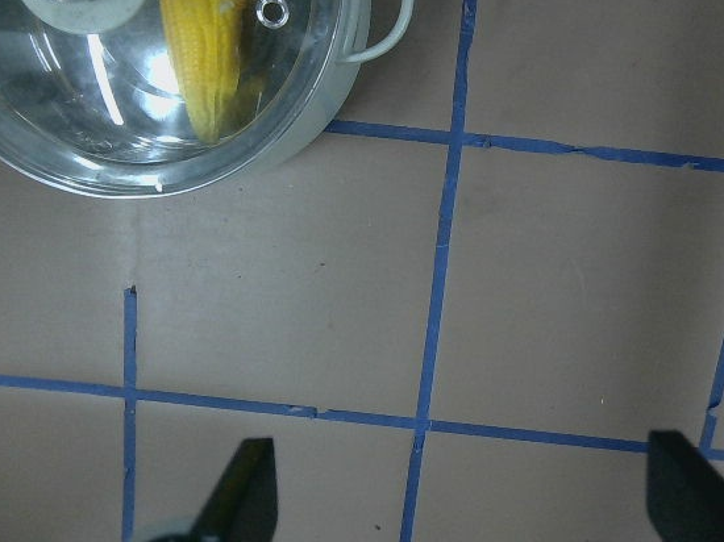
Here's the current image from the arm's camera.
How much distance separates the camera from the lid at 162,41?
around 13.3 inches

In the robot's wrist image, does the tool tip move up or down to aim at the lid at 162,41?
up

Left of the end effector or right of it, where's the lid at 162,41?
left

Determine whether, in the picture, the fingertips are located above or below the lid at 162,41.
below

